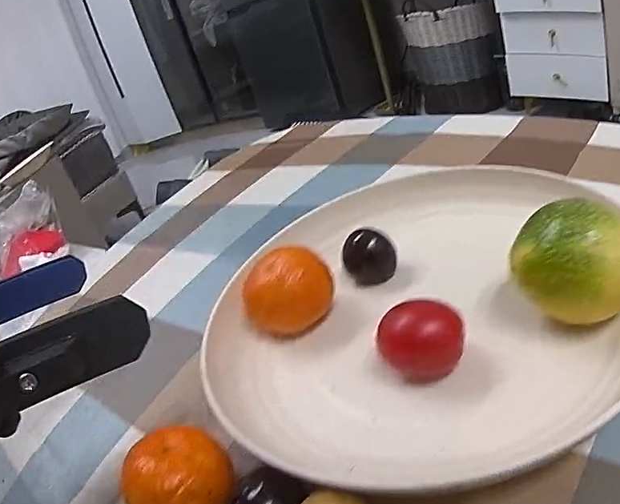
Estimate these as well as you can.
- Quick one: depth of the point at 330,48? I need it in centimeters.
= 211.8
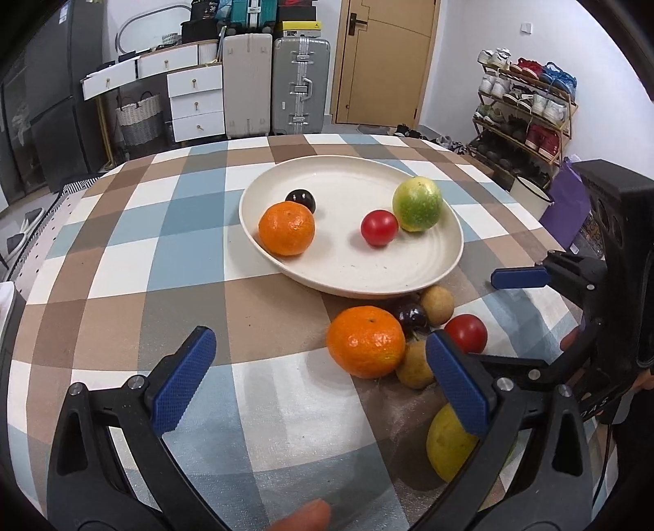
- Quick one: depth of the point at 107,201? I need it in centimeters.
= 28.8
